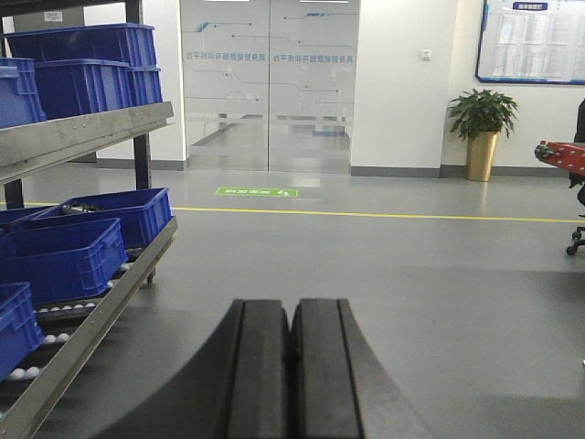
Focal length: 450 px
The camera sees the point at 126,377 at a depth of 153 centimeters.
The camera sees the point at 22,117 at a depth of 101 centimeters.
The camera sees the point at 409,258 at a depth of 260 centimeters.
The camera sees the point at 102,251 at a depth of 146 centimeters.
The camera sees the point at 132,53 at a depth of 164 centimeters.
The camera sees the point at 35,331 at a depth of 114 centimeters.
